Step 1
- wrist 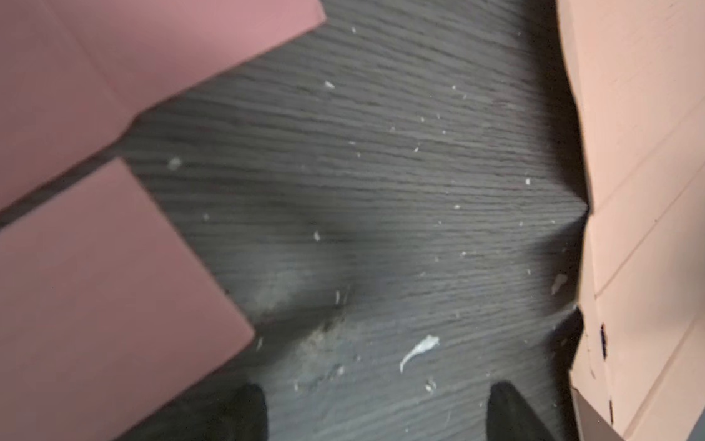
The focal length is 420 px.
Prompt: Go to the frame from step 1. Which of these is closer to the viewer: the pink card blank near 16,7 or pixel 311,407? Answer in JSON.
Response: {"result": "pink card blank near 16,7"}

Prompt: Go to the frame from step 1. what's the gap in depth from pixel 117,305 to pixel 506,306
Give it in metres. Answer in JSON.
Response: {"result_m": 0.071}

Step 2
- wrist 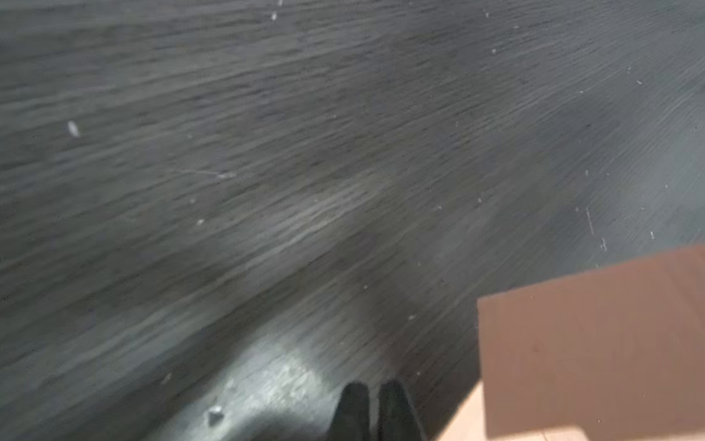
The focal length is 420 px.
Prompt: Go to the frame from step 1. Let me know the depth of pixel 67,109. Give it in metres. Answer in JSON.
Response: {"result_m": 0.071}

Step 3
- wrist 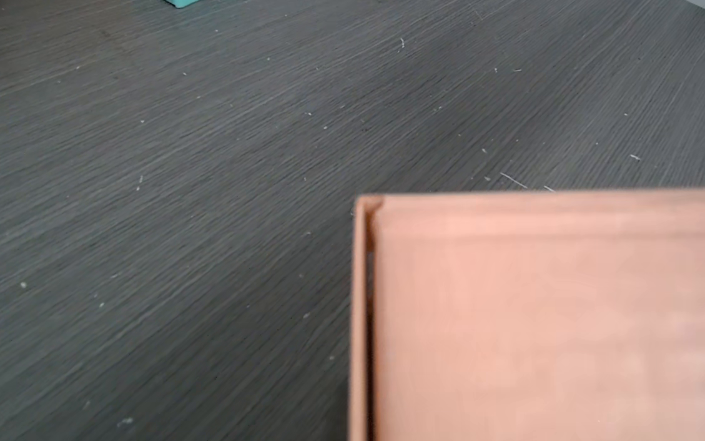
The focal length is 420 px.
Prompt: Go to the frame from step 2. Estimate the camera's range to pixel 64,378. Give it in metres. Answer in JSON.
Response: {"result_m": 0.094}

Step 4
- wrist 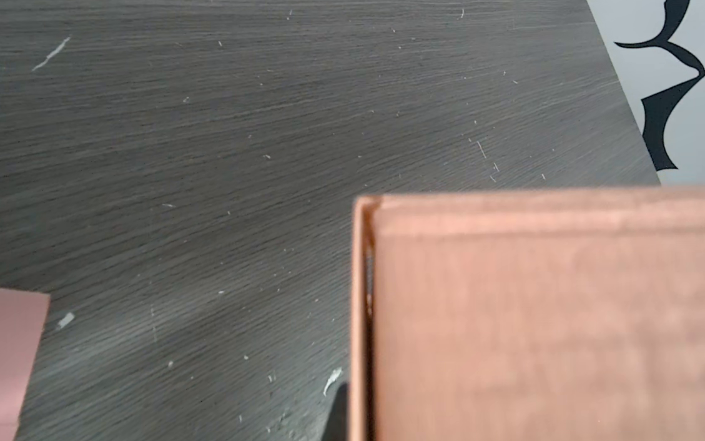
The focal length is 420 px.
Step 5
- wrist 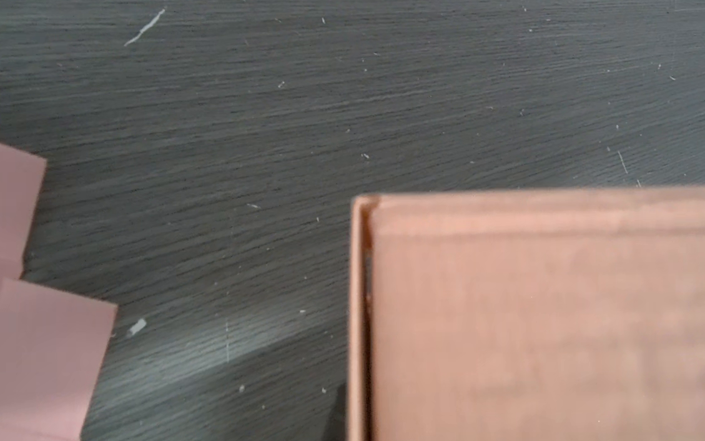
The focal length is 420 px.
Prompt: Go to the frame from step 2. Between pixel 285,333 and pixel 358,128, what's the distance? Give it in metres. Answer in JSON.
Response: {"result_m": 0.061}

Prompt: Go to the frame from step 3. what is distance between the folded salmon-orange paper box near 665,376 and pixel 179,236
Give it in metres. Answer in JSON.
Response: {"result_m": 0.180}

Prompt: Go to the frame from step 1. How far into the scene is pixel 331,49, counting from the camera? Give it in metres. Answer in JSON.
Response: {"result_m": 0.093}

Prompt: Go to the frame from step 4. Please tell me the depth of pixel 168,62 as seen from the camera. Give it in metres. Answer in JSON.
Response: {"result_m": 0.230}

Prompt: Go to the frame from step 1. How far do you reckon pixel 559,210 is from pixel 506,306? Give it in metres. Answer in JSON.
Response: {"result_m": 0.041}

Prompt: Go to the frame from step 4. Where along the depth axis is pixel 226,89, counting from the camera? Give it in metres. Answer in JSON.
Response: {"result_m": 0.246}

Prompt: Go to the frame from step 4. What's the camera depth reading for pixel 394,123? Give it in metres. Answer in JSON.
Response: {"result_m": 0.317}

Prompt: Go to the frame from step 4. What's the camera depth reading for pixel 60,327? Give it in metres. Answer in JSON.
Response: {"result_m": 0.188}

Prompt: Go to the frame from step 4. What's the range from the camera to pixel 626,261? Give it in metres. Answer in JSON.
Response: {"result_m": 0.052}

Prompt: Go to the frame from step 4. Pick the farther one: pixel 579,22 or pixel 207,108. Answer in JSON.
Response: {"result": "pixel 579,22"}

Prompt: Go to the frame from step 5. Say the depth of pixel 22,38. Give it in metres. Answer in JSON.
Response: {"result_m": 0.162}

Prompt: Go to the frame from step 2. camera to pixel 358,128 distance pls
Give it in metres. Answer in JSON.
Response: {"result_m": 0.132}

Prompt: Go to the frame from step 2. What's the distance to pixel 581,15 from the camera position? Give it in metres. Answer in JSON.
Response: {"result_m": 0.214}

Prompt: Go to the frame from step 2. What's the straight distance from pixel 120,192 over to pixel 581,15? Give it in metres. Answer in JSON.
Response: {"result_m": 0.235}

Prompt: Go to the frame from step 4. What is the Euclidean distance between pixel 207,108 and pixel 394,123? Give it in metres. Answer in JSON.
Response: {"result_m": 0.140}

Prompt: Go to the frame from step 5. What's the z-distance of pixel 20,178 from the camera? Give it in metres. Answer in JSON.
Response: {"result_m": 0.143}

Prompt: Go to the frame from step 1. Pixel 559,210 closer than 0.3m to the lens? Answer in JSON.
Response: {"result": true}

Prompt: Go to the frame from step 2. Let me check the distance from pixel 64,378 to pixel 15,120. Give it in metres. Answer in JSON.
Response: {"result_m": 0.050}

